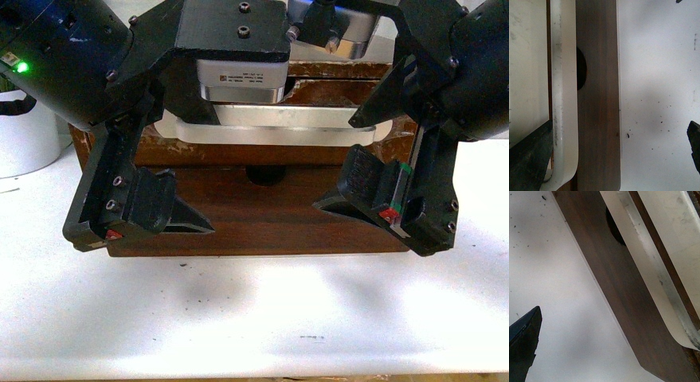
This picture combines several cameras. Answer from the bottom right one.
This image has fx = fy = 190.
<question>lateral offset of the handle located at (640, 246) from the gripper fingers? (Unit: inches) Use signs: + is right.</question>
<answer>0.5</answer>
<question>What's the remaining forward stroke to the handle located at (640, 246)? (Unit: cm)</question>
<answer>1.3</answer>
